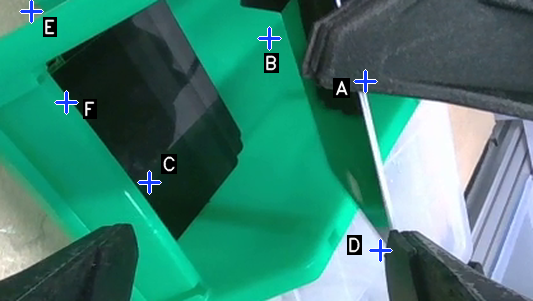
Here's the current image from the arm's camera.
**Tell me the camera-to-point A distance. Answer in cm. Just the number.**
11.3

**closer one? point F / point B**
point F

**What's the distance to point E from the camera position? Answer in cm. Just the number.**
19.9

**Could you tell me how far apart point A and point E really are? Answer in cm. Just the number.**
14.1

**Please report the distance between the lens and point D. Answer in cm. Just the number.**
30.9

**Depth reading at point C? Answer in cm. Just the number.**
22.7

